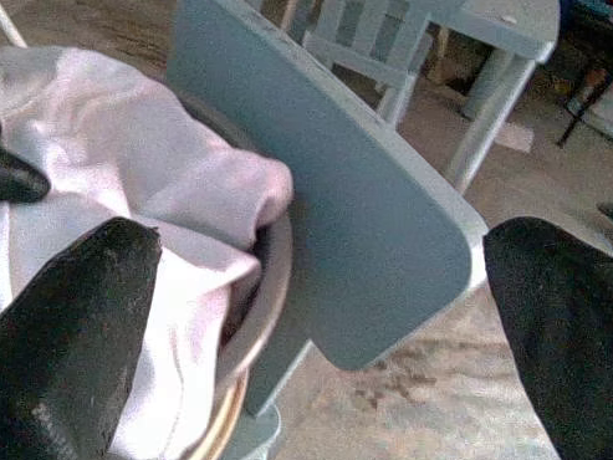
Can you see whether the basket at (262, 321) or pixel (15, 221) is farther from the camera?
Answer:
The basket at (262, 321).
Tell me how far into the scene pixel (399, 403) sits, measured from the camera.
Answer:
~92.9 cm.
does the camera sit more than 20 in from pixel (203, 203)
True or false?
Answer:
False.
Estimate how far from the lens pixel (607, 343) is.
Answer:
~6.9 cm.
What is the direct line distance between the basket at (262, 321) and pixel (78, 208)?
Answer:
~11.7 cm.
